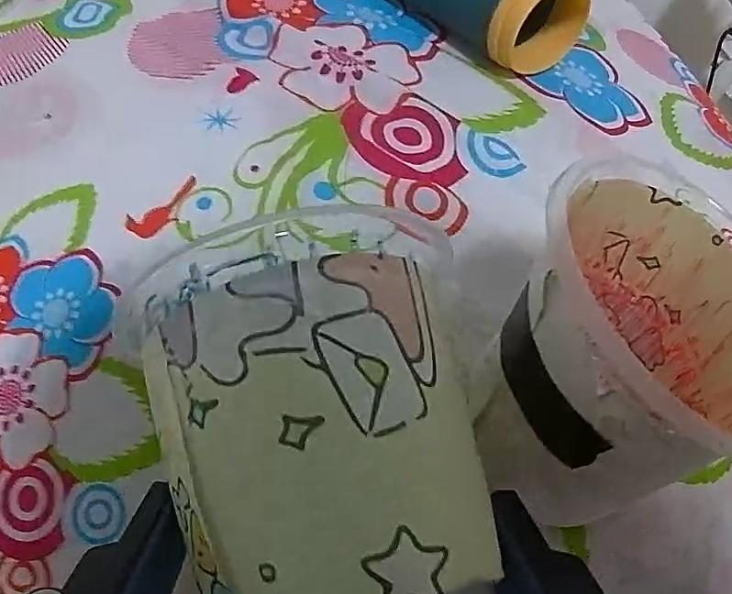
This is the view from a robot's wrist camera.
| shallower of the surface at x=13, y=407 and the surface at x=356, y=114 | The surface at x=13, y=407 |
| depth of the surface at x=618, y=228 | 14.0 centimetres |
| the surface at x=404, y=410 depth | 9.0 centimetres |
